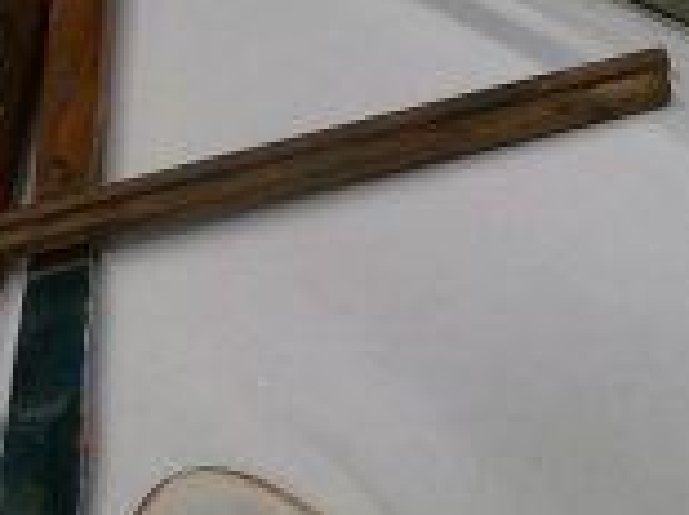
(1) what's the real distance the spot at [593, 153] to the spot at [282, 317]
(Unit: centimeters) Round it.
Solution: ~7 cm
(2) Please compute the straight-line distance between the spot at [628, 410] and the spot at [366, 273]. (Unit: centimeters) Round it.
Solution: It comes to 6 cm.
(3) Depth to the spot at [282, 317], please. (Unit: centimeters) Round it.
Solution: The spot at [282, 317] sits about 18 cm away.
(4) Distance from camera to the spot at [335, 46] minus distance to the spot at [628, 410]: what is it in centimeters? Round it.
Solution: About 9 cm further away.
